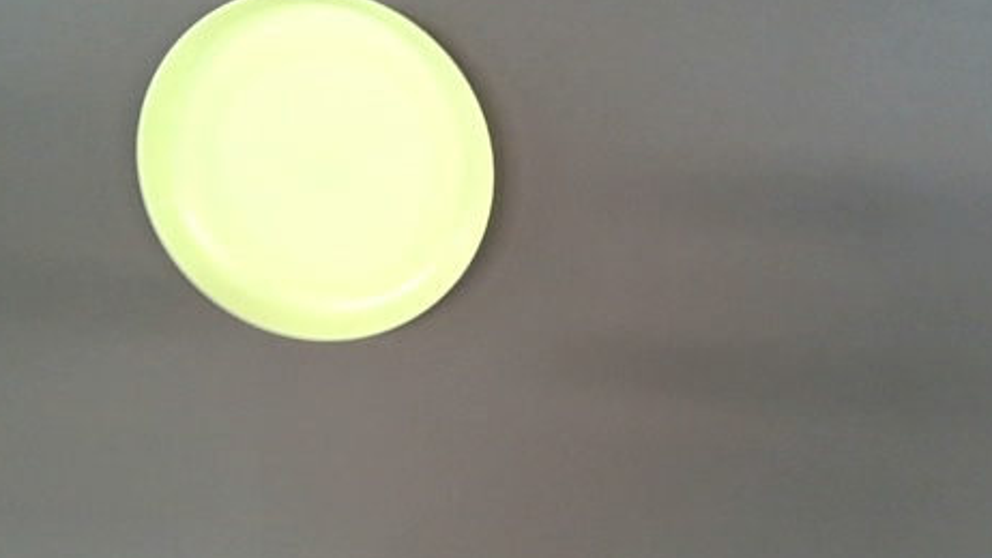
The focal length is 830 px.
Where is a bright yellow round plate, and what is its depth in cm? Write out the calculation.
Position in the image: (318, 147)
Endpoints: (138, 164), (490, 164)
Apparent size = 490 - 138 = 352 px
Physical size: about 18.5 cm
Distance from the camera = focal length * physical size / apparent size = 830 * 18.5 / 352 = 43.6 cm
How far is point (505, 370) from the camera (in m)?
0.495
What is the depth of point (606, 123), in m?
0.441
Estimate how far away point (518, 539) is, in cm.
54.0
